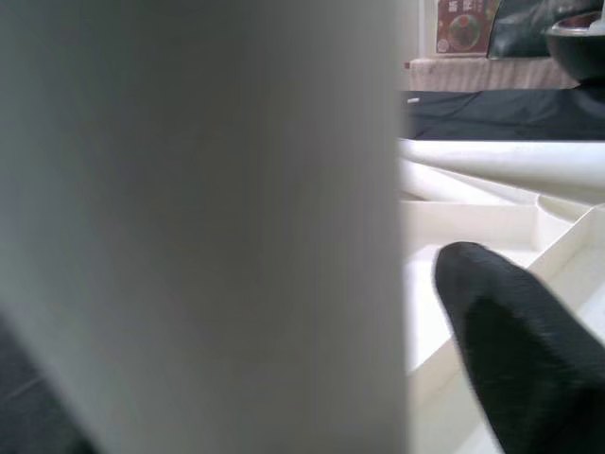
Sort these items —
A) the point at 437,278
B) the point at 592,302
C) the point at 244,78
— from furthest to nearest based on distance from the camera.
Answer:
the point at 592,302 → the point at 437,278 → the point at 244,78

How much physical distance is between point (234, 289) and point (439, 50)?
44.83 inches

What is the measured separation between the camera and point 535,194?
299mm

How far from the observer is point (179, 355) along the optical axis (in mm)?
69

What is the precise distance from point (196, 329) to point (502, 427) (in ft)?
0.18

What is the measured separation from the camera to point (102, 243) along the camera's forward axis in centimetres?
6.1

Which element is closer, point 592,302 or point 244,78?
point 244,78

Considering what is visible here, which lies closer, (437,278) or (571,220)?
(437,278)

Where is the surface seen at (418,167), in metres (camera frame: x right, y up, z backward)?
(0.108, 0.051, -0.361)

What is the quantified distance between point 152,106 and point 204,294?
3.2 cm

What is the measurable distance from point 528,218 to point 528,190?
1.66 inches

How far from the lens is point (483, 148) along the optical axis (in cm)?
34.2

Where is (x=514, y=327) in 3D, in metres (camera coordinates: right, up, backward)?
(0.033, -0.016, -0.060)

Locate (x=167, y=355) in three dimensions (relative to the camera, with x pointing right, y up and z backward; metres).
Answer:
(-0.024, -0.024, -0.069)

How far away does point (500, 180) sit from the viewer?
327 millimetres

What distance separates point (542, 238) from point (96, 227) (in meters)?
0.29

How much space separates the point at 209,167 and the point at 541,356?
0.06 m

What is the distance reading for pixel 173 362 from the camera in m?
0.07

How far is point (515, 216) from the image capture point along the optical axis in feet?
0.93

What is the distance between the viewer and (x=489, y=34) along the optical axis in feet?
3.05

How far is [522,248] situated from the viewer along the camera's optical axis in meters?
0.27

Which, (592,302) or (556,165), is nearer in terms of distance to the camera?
(592,302)

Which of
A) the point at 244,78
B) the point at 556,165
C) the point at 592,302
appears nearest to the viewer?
the point at 244,78
